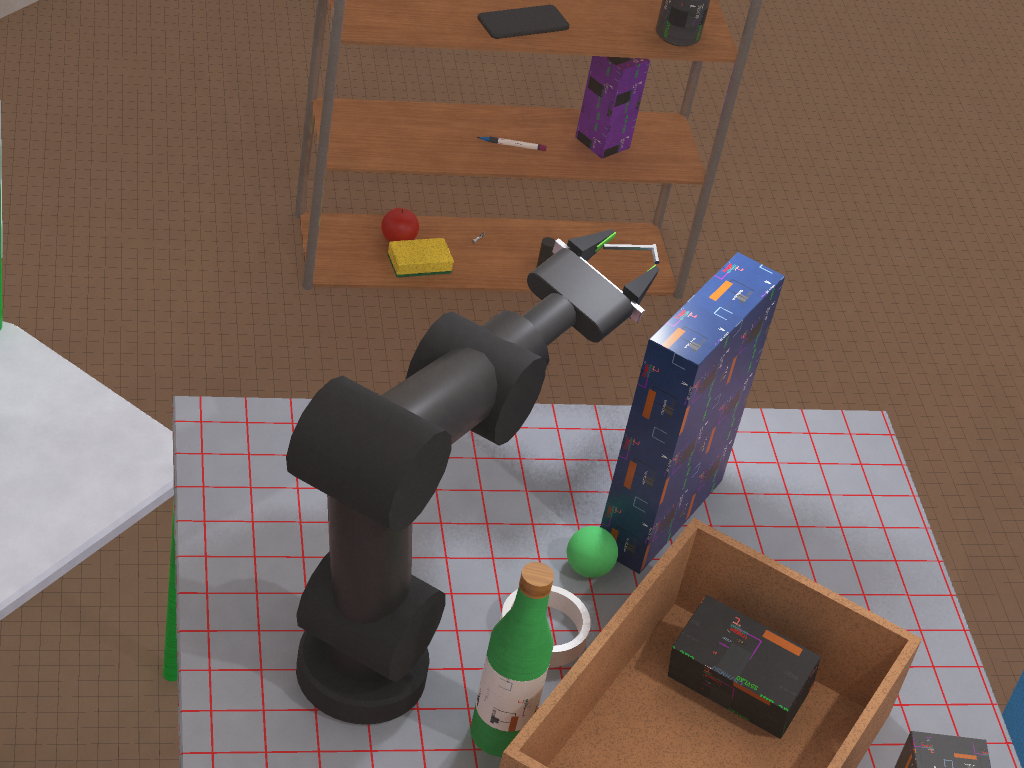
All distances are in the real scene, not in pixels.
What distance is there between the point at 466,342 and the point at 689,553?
0.33 m

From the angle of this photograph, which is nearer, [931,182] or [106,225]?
[106,225]

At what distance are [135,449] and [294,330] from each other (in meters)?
0.96

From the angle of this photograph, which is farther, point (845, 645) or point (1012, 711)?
point (1012, 711)

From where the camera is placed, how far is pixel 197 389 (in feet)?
11.97

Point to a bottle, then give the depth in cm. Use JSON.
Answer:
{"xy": [515, 664], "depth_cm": 194.3}

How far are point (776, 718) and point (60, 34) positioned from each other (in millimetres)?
2816

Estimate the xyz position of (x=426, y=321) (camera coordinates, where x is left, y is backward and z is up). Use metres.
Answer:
(0.159, -3.877, 0.116)

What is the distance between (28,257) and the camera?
384.0 cm

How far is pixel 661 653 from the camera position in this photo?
216.2 cm

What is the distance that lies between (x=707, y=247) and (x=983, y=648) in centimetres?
107.5

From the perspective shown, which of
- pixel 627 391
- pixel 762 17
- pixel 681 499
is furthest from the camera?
pixel 762 17

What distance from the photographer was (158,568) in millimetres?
3329

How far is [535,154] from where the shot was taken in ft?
12.62

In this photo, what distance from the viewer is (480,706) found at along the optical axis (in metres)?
2.01

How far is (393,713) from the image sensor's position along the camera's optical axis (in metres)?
2.04

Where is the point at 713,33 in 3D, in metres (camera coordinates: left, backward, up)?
(-0.360, -3.739, 0.627)

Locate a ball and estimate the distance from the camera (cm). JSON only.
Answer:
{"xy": [592, 551], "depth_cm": 219.3}

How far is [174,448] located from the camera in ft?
7.48
